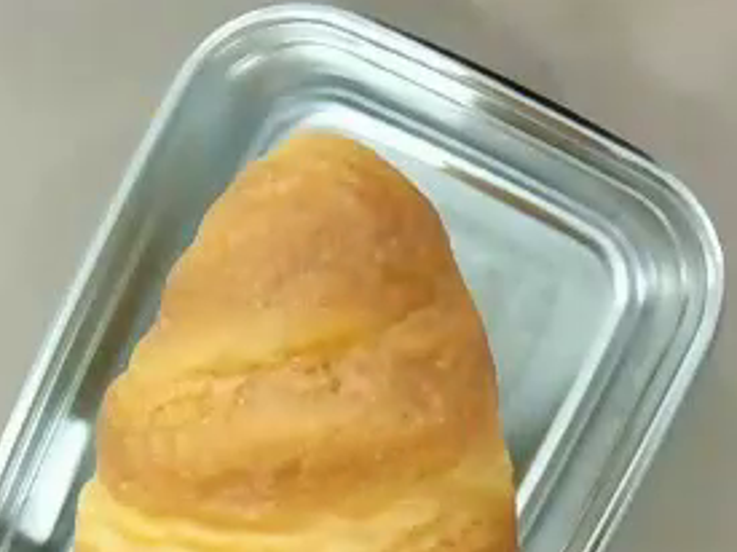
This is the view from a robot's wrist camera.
the depth at the point at (365, 204) in cm? Digits only.

10.1

the depth at the point at (65, 531) in cm? Digits only.

24.9

the depth at the point at (475, 325) in cm? Digits only.

10.8

the depth at the point at (722, 360) in cm? Digits only.

24.7

the depth at the point at (430, 312) in cm? Digits only.

10.2

